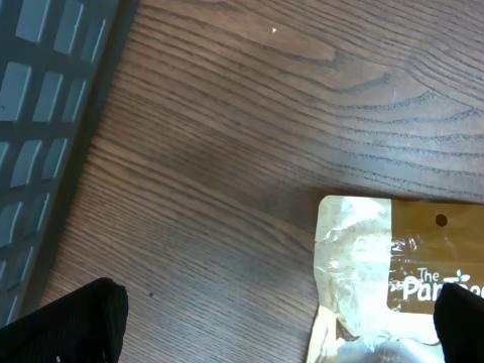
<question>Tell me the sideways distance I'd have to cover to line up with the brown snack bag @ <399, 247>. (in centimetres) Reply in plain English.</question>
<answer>Taken left-right from the claw, the brown snack bag @ <399, 247> is located 7.3 centimetres right.</answer>
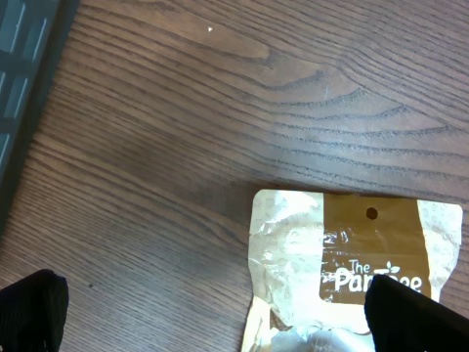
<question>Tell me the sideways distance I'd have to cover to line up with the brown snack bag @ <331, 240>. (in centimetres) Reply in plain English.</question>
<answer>Taken left-right from the claw, the brown snack bag @ <331, 240> is located 7.3 centimetres right.</answer>
